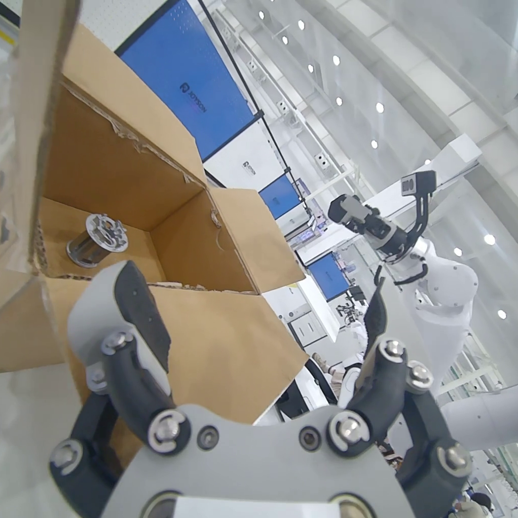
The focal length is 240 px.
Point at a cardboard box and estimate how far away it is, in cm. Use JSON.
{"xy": [94, 142], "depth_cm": 28.7}
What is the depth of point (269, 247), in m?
0.462
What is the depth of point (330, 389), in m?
1.955
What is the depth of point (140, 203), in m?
0.412
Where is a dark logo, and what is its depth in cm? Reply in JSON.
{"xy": [184, 86], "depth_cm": 227.4}
